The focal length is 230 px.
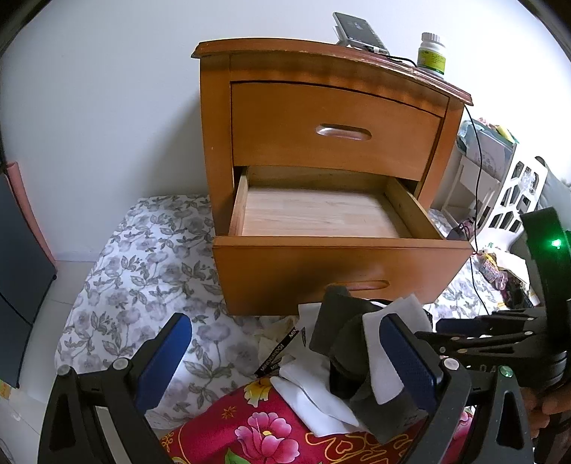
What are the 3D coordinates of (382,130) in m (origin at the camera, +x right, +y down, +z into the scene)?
(0.169, -0.182, 0.352)

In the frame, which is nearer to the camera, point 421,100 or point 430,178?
point 421,100

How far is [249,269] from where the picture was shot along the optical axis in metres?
0.27

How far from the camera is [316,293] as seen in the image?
0.30m

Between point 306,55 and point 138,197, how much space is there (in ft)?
2.79

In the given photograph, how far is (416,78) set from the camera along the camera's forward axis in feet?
0.85

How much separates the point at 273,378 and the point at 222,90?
410mm

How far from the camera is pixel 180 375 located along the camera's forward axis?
1.115 feet

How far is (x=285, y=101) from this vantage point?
0.32 m

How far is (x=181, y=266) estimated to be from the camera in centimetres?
54.6

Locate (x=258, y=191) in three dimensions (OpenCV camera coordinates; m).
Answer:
(-0.060, -0.092, 0.511)

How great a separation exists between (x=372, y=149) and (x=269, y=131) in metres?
0.18

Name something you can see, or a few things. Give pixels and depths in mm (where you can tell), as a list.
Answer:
- floral sheet (143, 263): 543 mm
- phone (360, 30)
- green-labelled bottle (431, 55)
- red floral cushion (270, 435): 169 mm

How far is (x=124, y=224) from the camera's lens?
0.66 m

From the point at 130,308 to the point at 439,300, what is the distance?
2.609ft

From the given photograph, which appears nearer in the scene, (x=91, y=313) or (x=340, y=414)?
(x=340, y=414)

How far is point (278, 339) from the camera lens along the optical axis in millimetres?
391

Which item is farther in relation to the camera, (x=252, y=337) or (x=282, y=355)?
(x=252, y=337)
